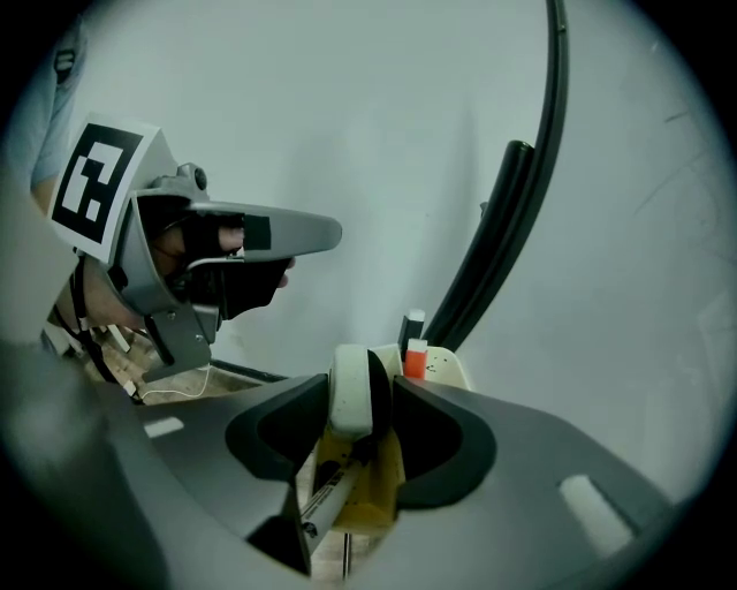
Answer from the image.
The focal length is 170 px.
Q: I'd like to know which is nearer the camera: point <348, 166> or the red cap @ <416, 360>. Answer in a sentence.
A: Of point <348, 166> and the red cap @ <416, 360>, the one in front from the camera's view is the red cap @ <416, 360>.
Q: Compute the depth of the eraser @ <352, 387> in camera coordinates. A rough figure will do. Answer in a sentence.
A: From where the picture was taken, the eraser @ <352, 387> is about 89 mm away.
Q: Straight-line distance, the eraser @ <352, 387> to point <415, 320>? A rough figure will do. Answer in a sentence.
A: Between the eraser @ <352, 387> and point <415, 320>, the distance is 62 mm.
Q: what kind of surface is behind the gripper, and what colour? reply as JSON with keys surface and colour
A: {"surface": "smooth upright wall or board", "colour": "pale grey"}
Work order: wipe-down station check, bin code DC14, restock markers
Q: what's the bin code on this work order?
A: The bin code is DC14.
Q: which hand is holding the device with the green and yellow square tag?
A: The tag is black and white.
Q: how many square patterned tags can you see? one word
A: One
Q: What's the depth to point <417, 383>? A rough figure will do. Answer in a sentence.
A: Along the camera's viewing axis, point <417, 383> is 84 mm out.
